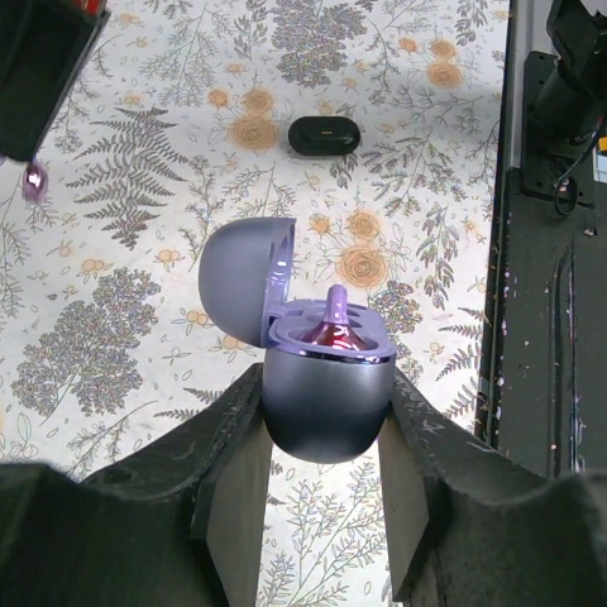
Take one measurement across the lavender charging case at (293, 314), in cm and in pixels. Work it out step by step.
Real size ≈ 5.3 cm
Edges: (244, 220), (364, 450)
Size in the image = √((364 − 244)² + (450 − 220)²) = 259 px
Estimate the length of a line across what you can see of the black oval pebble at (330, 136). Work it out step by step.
Real size ≈ 6.5 cm
Edges: (288, 136), (359, 136)
Size in the image = 359 − 288 = 71 px
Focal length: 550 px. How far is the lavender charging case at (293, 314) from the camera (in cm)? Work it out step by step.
Distance = focal length × real size / size in the image = 550 × 5.3 / 259 = 11.3 cm
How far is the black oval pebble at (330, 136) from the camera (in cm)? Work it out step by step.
Distance = focal length × real size / size in the image = 550 × 6.5 / 71 = 50.4 cm
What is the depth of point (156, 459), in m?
0.08
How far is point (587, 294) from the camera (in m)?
0.47
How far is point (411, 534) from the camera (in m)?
0.08
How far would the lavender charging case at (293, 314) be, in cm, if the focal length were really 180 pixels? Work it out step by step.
Distance = focal length × real size / size in the image = 180 × 5.3 / 259 = 3.7 cm
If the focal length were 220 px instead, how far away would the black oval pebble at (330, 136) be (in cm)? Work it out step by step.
Distance = focal length × real size / size in the image = 220 × 6.5 / 71 = 20.1 cm
